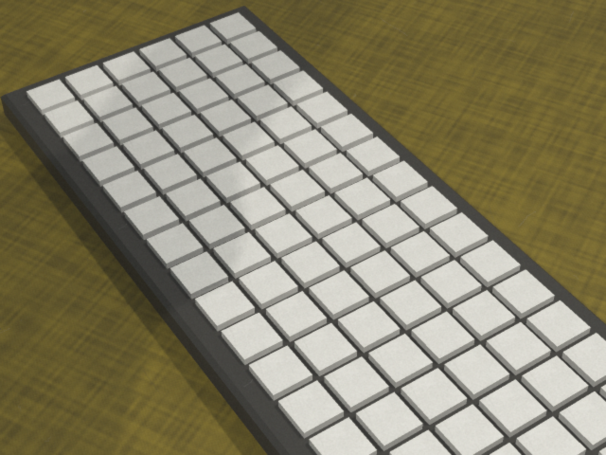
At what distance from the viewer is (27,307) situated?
45.9cm

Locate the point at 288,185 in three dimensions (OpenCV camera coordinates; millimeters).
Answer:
(-6, -17, 480)

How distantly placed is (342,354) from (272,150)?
0.376 ft

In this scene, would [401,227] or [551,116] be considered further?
[551,116]

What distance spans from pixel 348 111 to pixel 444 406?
167mm

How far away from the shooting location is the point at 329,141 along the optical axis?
0.505 meters

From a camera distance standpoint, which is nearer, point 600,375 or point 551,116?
point 600,375

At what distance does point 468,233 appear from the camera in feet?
1.506

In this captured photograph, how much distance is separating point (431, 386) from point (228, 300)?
8.2 cm

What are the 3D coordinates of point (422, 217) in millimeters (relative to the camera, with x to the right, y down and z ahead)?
(47, -4, 466)

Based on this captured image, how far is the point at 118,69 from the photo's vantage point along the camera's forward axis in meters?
0.539

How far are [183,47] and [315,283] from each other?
6.47 inches

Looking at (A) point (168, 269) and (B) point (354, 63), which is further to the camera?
(B) point (354, 63)

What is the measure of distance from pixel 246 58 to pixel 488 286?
0.172 meters

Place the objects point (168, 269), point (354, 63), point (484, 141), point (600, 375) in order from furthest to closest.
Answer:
point (354, 63) → point (484, 141) → point (168, 269) → point (600, 375)

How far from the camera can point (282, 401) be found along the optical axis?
15.79 inches

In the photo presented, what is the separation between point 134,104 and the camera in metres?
0.525

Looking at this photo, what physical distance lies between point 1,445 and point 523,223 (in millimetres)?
226

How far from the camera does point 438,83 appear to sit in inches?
22.02

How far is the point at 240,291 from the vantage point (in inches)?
17.25

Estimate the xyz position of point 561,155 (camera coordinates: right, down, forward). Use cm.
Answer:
(11.4, -3.2, 52.1)

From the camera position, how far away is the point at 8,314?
45.6 cm

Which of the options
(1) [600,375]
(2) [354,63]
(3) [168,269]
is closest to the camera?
(1) [600,375]
